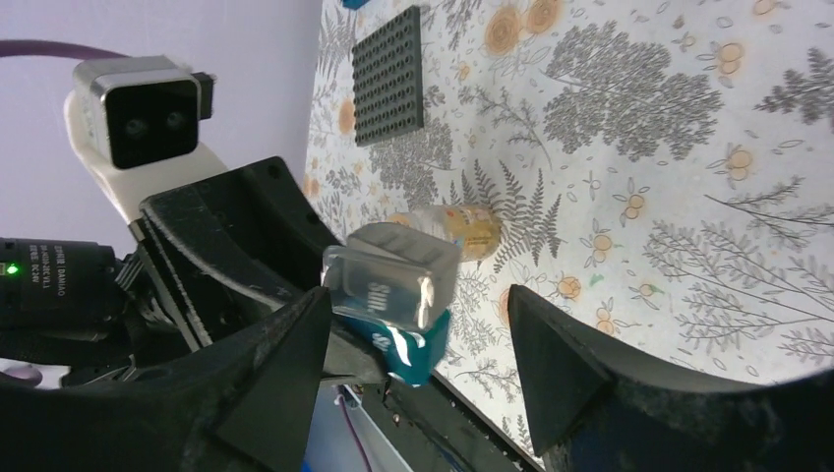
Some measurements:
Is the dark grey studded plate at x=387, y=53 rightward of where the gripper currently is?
no
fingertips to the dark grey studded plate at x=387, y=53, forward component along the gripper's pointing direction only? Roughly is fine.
Measured along the approach axis, the fingertips are short of the dark grey studded plate at x=387, y=53 by 39 centimetres.
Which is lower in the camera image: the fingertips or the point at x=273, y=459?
The point at x=273, y=459 is lower in the camera image.
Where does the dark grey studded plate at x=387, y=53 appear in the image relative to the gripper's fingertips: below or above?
In the image, the dark grey studded plate at x=387, y=53 is above the gripper's fingertips.
